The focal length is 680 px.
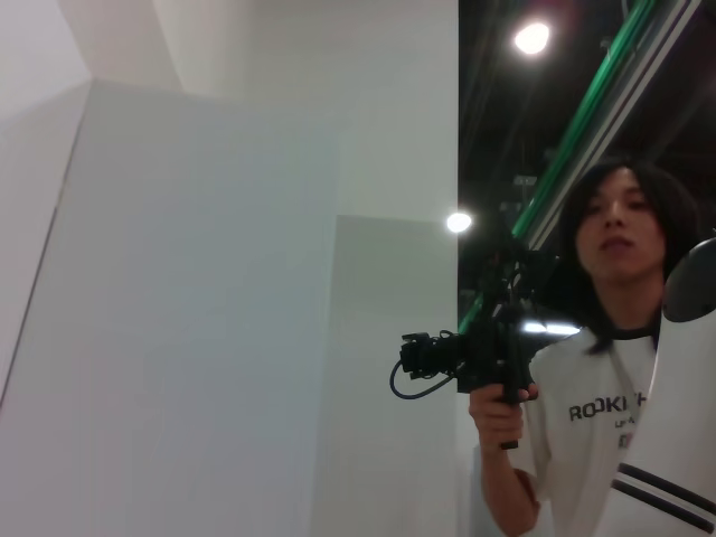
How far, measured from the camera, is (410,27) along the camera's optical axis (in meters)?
2.70

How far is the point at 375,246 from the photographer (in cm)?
216.8

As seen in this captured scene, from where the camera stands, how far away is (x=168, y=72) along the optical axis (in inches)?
62.37

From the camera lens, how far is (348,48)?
101.64 inches

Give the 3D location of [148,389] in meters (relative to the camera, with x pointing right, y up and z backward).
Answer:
(-0.244, -0.143, -0.826)

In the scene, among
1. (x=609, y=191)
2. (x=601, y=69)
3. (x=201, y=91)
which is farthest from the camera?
(x=601, y=69)

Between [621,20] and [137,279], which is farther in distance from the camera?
[621,20]

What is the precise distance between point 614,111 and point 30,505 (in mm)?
3597

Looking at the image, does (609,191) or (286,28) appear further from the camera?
(286,28)

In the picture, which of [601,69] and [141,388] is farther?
[601,69]

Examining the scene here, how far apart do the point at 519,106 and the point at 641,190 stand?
3.87 m

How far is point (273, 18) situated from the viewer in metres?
2.59

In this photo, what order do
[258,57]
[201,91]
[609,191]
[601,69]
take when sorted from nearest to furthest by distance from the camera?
1. [609,191]
2. [201,91]
3. [258,57]
4. [601,69]

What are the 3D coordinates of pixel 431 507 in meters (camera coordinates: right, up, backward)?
(0.208, -0.612, -1.773)

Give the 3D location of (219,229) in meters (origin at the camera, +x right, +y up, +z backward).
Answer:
(-0.184, 0.058, -0.958)

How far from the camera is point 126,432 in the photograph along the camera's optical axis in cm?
79.7

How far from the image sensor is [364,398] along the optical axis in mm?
1895

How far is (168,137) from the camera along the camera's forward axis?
3.345ft

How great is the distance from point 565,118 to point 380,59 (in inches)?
103.24

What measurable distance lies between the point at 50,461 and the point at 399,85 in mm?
2045

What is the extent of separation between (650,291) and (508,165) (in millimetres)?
4627

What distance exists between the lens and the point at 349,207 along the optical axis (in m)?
2.23

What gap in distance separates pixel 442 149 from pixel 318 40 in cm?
64.4
